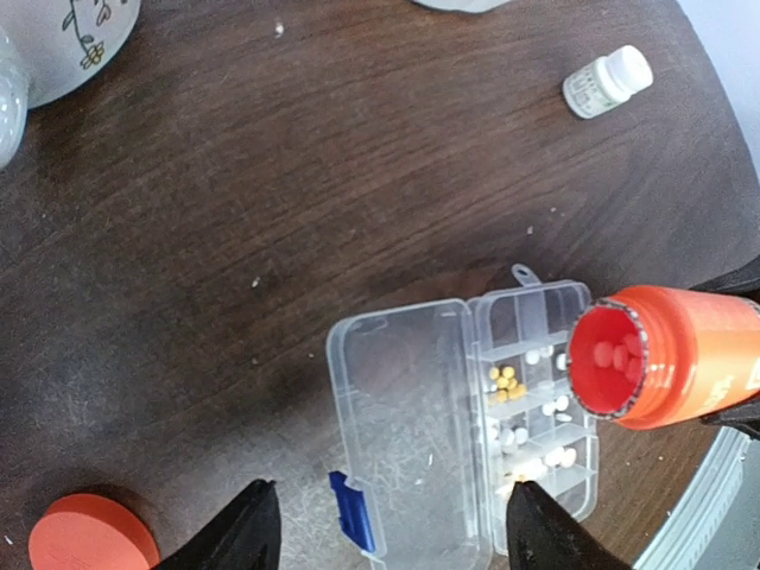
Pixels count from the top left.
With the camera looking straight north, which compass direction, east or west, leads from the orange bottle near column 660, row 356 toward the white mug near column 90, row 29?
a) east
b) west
b

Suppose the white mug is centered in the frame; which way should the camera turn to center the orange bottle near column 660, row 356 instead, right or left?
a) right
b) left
a

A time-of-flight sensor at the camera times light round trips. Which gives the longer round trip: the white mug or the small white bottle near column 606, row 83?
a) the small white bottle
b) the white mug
a

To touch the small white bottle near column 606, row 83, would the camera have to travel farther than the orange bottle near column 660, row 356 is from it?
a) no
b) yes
b

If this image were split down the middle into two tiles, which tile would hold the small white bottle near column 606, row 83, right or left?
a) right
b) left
a

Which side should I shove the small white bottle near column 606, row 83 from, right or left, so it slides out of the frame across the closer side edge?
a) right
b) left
b

